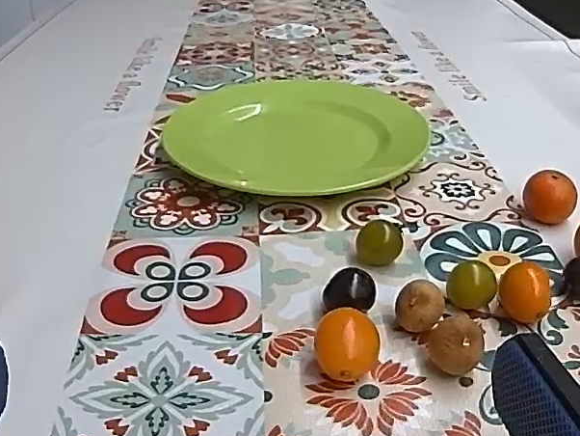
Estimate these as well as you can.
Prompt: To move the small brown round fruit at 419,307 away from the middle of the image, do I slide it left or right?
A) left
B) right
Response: B

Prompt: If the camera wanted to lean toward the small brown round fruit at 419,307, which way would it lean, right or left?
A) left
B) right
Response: B

